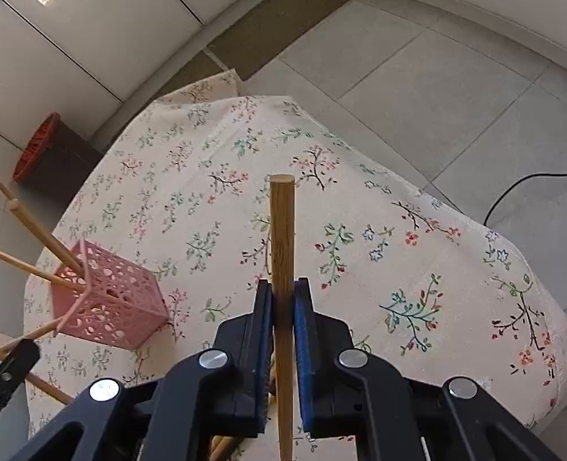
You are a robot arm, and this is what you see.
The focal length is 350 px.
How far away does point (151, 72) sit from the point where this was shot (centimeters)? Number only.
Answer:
109.8
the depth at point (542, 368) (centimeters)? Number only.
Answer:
16.3
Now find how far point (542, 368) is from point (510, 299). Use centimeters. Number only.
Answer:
5.3
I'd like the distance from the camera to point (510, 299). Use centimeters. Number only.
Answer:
19.4
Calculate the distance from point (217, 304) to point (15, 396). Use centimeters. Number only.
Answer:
50.6
